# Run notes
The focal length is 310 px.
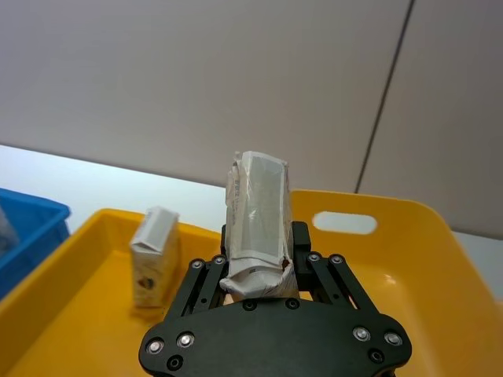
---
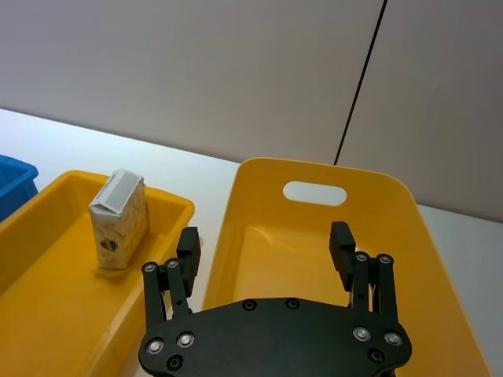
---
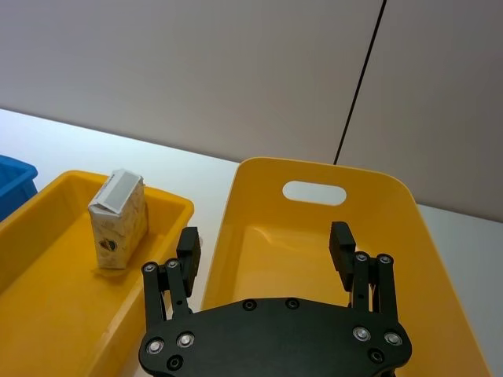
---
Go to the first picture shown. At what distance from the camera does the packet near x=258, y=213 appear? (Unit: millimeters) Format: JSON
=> {"answer_mm": 124}
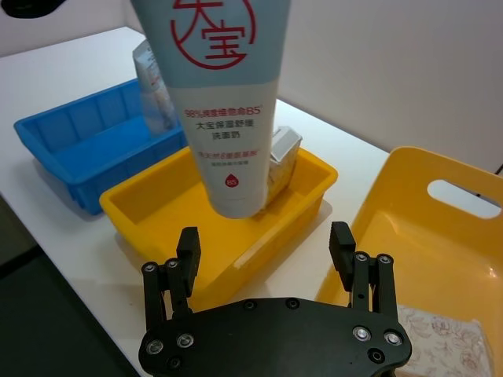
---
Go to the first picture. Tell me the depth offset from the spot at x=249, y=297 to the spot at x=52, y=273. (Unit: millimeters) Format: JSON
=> {"answer_mm": 209}
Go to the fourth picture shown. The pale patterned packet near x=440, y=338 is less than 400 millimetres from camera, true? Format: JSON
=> {"answer": true}
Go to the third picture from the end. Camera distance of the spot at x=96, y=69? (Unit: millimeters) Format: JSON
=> {"answer_mm": 511}
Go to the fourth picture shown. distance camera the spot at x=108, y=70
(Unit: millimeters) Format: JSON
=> {"answer_mm": 681}
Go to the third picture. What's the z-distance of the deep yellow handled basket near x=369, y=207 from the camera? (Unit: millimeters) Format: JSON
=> {"answer_mm": 401}
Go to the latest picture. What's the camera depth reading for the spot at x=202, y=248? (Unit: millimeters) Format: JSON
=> {"answer_mm": 388}
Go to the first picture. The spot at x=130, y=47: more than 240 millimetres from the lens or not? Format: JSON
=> {"answer": true}
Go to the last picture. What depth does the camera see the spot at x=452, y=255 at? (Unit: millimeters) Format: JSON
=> {"answer_mm": 404}
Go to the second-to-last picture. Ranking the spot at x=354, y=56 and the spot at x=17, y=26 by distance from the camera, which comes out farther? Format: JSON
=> {"answer": "spot at x=17, y=26"}
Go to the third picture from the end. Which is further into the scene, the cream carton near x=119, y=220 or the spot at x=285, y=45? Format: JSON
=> {"answer": "spot at x=285, y=45"}
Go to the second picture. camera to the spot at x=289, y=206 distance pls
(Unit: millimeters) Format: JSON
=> {"answer_mm": 414}
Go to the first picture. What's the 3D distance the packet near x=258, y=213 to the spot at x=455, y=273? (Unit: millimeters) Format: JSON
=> {"answer_mm": 298}
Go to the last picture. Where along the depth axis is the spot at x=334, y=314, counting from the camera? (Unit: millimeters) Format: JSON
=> {"answer_mm": 109}
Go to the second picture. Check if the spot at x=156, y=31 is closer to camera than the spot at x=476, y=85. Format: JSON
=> {"answer": false}
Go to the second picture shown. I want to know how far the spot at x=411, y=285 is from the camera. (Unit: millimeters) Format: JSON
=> {"answer_mm": 318}
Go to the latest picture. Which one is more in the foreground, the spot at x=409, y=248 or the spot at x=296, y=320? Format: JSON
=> {"answer": "spot at x=296, y=320"}
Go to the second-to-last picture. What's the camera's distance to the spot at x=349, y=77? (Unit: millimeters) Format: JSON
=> {"answer_mm": 411}
